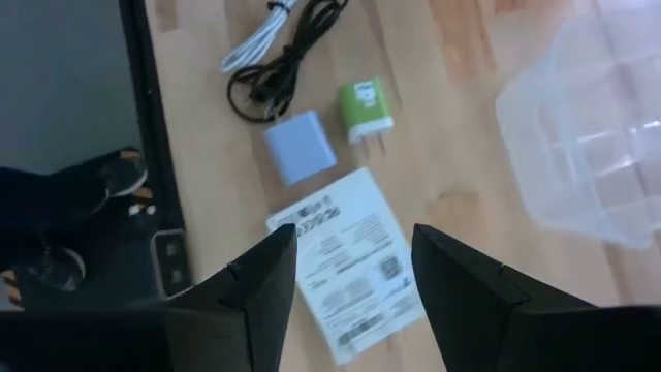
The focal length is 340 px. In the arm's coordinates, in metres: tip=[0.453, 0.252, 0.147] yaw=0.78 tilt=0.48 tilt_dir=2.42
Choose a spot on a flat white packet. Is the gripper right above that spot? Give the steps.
Flat white packet: at (346, 257)
Going straight down, the gripper lands at: (350, 235)
Error right in the image: about -0.003 m
Error up in the image: about -0.016 m
Image right, in the arm's axes = (cos(yaw), sin(yaw)) = (cos(0.78), sin(0.78)) = (0.711, 0.703)
Image up, in the arm's axes = (-sin(yaw), cos(yaw)) = (-0.703, 0.711)
Move = error right * image right + error up * image up = -0.003 * (0.711, 0.703) + (-0.016) * (-0.703, 0.711) = (0.009, -0.013) m
Goal = tip + move = (0.453, 0.252) + (0.009, -0.013) = (0.462, 0.239) m
Length of the move = sqrt(0.009^2 + (-0.013)^2) = 0.016 m
Lined up (within 0.02 m)? 0.016 < 0.02, so yes
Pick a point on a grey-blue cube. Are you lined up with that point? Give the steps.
Grey-blue cube: at (300, 145)
Going straight down, the gripper lands at: (350, 235)
Error right in the image: about -0.034 m
Error up in the image: about 0.062 m
Image right, in the arm's axes = (cos(yaw), sin(yaw)) = (cos(0.78), sin(0.78)) = (0.711, 0.703)
Image up, in the arm's axes = (-sin(yaw), cos(yaw)) = (-0.703, 0.711)
Move = error right * image right + error up * image up = -0.034 * (0.711, 0.703) + 0.062 * (-0.703, 0.711) = (-0.068, 0.020) m
Goal = tip + move = (0.453, 0.252) + (-0.068, 0.020) = (0.385, 0.272) m
Length of the move = sqrt((-0.068)^2 + 0.020^2) = 0.071 m
Lined up (within 0.02 m)? 0.071 >= 0.02, so no
